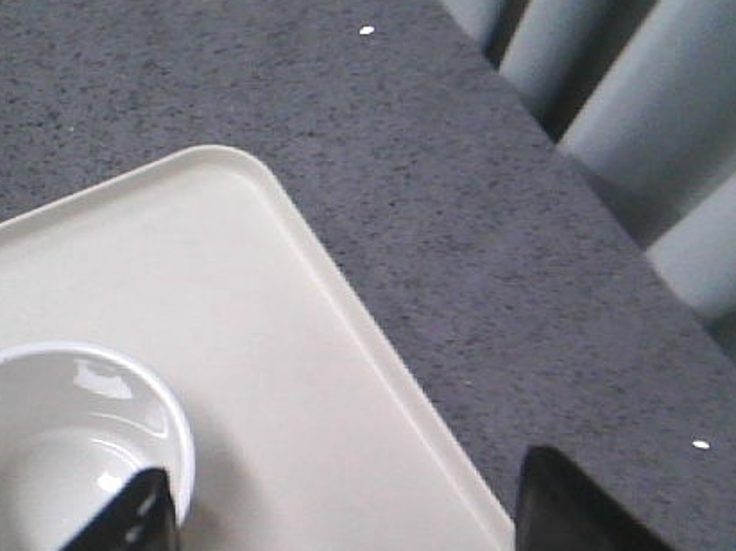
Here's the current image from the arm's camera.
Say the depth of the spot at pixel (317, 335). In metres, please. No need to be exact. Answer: I'd say 0.43 metres.
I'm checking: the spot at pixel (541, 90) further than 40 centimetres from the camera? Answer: Yes.
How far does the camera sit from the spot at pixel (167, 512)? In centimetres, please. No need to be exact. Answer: Roughly 10 centimetres from the viewpoint.
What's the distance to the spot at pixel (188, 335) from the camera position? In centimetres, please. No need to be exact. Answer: It's about 42 centimetres away.
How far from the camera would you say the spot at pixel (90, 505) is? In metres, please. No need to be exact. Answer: 0.37 metres or so.
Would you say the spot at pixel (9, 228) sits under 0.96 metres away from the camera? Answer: Yes.
